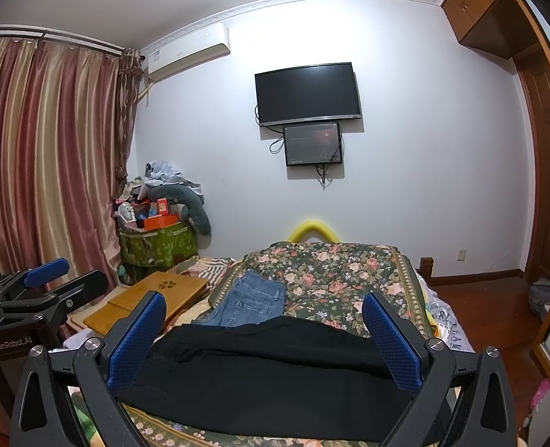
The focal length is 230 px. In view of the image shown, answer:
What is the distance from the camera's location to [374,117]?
1.412 metres

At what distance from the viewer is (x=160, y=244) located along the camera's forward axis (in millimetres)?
1555

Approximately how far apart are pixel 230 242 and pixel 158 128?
4.165 ft

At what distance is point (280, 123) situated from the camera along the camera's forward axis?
153.0 cm

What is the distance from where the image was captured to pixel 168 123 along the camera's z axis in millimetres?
1822

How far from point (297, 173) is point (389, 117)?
796 mm

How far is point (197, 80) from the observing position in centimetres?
166.1

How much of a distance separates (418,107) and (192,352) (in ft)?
6.088

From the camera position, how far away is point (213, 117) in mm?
1708

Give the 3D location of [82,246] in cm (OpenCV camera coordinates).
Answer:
(-140.0, 15.5, 127.9)

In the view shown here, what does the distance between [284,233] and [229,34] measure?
1770mm

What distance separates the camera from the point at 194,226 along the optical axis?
1.844m

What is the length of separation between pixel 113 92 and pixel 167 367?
2299mm

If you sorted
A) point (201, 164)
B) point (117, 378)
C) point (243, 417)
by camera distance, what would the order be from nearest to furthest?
point (117, 378) → point (243, 417) → point (201, 164)

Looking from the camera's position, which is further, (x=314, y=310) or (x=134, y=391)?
(x=314, y=310)

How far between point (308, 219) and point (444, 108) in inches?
54.54

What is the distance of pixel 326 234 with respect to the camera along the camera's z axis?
167.4 cm

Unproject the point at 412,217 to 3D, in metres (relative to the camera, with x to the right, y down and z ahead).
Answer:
(1.004, -0.051, 1.498)

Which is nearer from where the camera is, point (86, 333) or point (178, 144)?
point (86, 333)

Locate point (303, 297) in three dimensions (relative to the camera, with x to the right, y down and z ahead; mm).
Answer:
(89, 230, 702)

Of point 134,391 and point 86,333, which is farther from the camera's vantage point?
point 86,333

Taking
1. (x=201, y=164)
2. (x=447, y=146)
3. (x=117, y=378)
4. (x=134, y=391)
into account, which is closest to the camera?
(x=117, y=378)

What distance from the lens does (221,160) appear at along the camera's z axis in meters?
1.780
